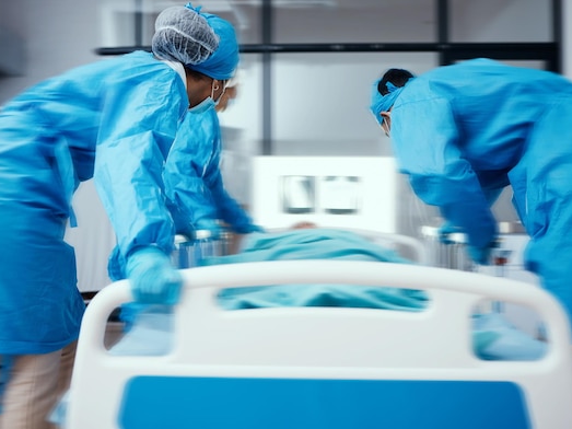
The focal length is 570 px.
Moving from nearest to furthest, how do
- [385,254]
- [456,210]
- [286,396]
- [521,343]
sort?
1. [286,396]
2. [521,343]
3. [456,210]
4. [385,254]

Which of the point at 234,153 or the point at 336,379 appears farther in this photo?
the point at 234,153

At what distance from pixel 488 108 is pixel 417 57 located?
10.1ft

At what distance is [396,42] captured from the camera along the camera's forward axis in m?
4.18

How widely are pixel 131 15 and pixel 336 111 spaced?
1.70m

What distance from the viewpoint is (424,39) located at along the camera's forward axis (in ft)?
13.8

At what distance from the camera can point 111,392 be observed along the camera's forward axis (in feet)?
2.58

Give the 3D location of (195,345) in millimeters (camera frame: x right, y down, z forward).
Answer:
(-125, 180, 787)

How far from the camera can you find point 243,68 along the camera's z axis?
13.9 ft

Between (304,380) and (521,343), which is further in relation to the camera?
(521,343)

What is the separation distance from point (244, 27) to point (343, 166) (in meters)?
1.82

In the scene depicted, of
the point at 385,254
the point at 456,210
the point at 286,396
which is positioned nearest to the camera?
the point at 286,396

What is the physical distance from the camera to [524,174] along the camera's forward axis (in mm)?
1273

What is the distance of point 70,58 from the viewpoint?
170 inches

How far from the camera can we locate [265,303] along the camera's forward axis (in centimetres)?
101

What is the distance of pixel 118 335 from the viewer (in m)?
3.52

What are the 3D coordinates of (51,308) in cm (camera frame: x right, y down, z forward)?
(-49, 19, 118)

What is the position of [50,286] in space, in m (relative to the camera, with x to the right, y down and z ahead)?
(-0.49, 0.15, 1.18)

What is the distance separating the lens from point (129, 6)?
170 inches

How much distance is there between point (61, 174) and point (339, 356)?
29.3 inches

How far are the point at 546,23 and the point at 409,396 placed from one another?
13.5 feet

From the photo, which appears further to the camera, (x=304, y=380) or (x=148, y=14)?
(x=148, y=14)

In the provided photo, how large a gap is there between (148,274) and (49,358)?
1.73 ft
